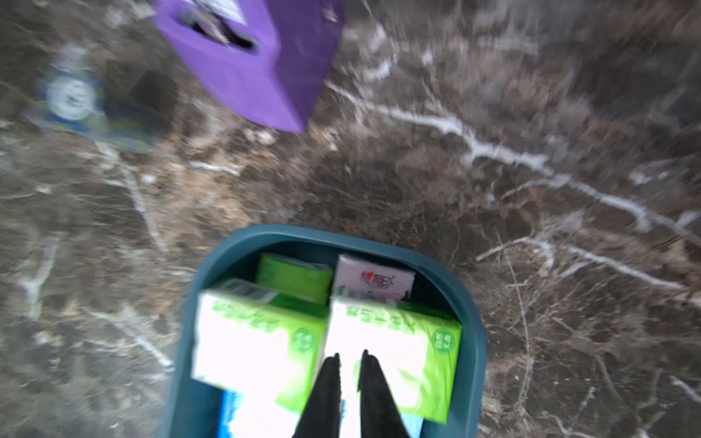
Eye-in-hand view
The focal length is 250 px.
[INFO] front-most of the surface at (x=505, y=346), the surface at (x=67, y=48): the surface at (x=505, y=346)
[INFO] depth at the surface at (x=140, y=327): 21cm
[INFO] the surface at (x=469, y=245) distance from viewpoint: 19cm
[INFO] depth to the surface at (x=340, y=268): 16cm
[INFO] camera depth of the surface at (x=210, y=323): 14cm
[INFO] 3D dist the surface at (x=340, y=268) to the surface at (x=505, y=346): 14cm
